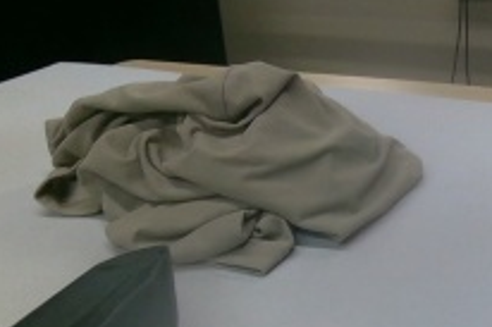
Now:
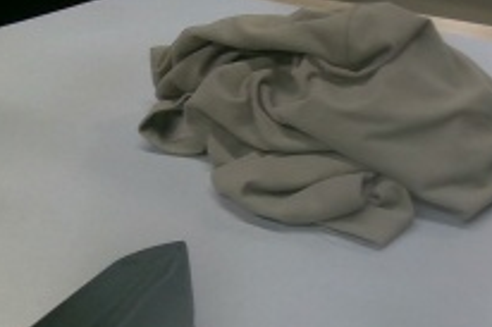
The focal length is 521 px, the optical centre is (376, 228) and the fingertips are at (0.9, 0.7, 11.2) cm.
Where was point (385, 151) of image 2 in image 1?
[263, 189]
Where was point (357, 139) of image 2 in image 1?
[237, 181]
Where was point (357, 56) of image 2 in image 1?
[233, 109]
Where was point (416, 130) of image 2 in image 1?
[290, 168]
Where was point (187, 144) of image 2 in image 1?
[84, 205]
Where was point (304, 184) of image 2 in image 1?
[192, 227]
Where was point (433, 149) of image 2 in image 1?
[306, 183]
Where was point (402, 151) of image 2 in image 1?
[278, 187]
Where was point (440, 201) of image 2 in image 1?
[316, 228]
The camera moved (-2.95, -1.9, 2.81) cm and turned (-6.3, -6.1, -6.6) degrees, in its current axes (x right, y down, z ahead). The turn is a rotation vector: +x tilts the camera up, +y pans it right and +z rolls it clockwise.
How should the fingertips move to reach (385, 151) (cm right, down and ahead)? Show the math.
Same point in image 1: (263, 189)
Lens distortion: small
Without the rotation = (263, 189) rotated by (6.3, 6.1, 6.6) degrees = (327, 122)
Shift in x = 327 - 385 = -58 px
Pixels from centre = 327 - 376 = -49 px
Depth = (focal length * move right - pixels from centre * move ahead) / shift = (521 * (-2.95) - (-49) * 2.81) / (-58) = (-1536.95 - (-137.69)) / (-58) = -1399.26 / (-58) = 24.1 cm
Right of the camera = (x - centre x) * depth / focal length = (385 - 376) * 24.1 / 521 = 0.4 cm
Down from the camera = (y - centre y) * depth / focal length = (151 - 228) * 24.1 / 521 = -3.6 cm
From the fingertips = (right, down, depth) - fingertips = (0.4, -3.6, 24.1) - (0.9, 0.7, 11.2) = (-0.5, -4.3, 12.9) cm
Would the fingertips close on that exact spot? no
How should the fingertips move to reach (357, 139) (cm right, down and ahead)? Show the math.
Same point in image 1: (237, 181)
Lens distortion: small
Without the rotation = (237, 181) rotated by (6.3, 6.1, 6.6) degrees = (303, 112)
Shift in x = 303 - 357 = -54 px
Pixels from centre = 303 - 376 = -73 px
Depth = (focal length * move right - pixels from centre * move ahead) / shift = (521 * (-2.95) - (-73) * 2.81) / (-54) = (-1536.95 - (-205.13)) / (-54) = -1331.82 / (-54) = 24.7 cm
Right of the camera = (x - centre x) * depth / focal length = (357 - 376) * 24.7 / 521 = -0.9 cm
Down from the camera = (y - centre y) * depth / focal length = (139 - 228) * 24.7 / 521 = -4.2 cm
From the fingertips = (right, down, depth) - fingertips = (-0.9, -4.2, 24.7) - (0.9, 0.7, 11.2) = (-1.8, -4.9, 13.5) cm
Would the fingertips close on that exact spot? no
